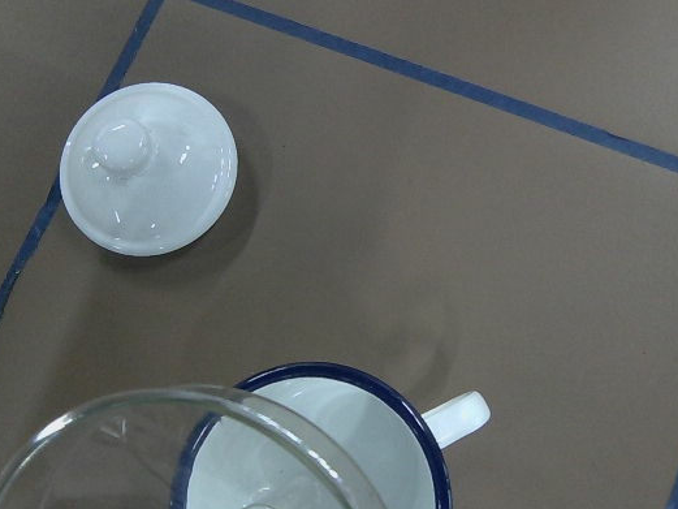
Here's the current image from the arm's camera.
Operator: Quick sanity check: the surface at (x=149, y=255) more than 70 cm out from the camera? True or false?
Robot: False.
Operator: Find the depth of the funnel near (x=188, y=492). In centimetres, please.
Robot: 23.7 cm.
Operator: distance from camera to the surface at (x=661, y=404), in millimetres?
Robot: 314 mm.
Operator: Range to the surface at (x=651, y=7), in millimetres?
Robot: 362 mm.
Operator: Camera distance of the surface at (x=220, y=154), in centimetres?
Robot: 36.0 cm.
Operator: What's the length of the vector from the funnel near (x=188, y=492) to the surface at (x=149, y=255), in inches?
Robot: 6.6 in.
